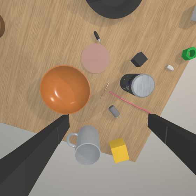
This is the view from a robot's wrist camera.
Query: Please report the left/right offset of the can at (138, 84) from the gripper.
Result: Looks like 9.3 cm to the right.
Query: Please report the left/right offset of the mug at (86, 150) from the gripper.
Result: Looks like 5.8 cm to the left.
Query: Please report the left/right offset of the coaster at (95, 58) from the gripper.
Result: Looks like 2.3 cm to the left.
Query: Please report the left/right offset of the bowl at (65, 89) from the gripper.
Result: Looks like 13.5 cm to the left.
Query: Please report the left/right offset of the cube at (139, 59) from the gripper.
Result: Looks like 12.2 cm to the right.
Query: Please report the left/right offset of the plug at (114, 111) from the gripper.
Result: Looks like 4.6 cm to the right.
